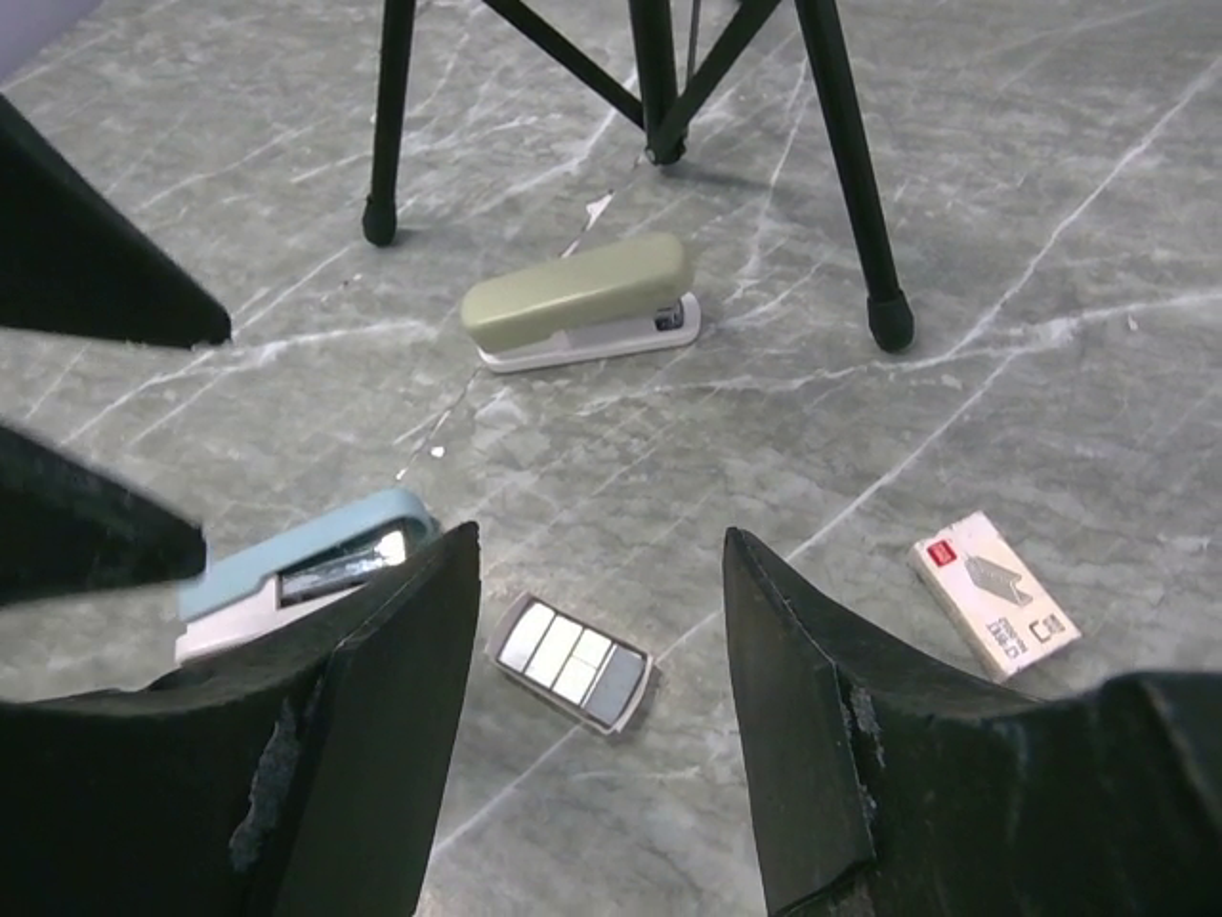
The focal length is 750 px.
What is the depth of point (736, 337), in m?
0.352
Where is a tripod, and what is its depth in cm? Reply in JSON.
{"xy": [663, 113], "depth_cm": 37.5}
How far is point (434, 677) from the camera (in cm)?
11.3
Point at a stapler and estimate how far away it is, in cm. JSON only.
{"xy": [613, 300], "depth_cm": 32.1}
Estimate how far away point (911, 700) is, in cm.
6.5
